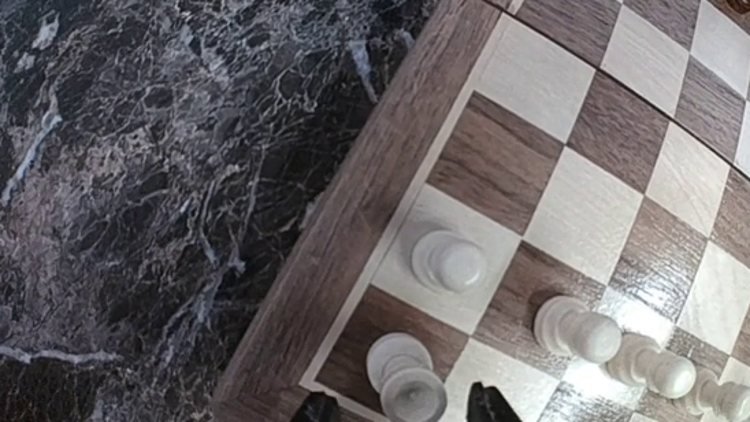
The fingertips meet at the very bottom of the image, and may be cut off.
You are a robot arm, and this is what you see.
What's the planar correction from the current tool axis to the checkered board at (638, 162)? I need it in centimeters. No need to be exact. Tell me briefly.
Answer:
The gripper should go 7 centimeters right and 3 centimeters up.
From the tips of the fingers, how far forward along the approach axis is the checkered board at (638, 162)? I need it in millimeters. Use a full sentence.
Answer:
The forward offset of the checkered board at (638, 162) from the gripper's fingertips along the gripper's pointing direction is 57 millimeters.
